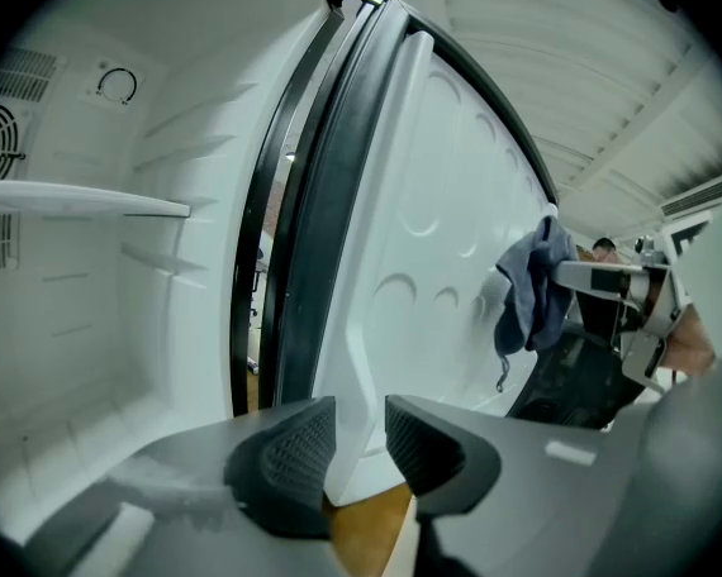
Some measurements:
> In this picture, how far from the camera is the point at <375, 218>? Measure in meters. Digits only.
0.095
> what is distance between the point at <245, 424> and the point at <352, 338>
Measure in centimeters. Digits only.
6.7
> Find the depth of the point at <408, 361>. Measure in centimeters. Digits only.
16.8
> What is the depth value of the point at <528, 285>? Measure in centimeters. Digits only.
15.6
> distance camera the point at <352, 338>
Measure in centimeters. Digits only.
10.0
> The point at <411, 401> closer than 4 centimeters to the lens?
nope
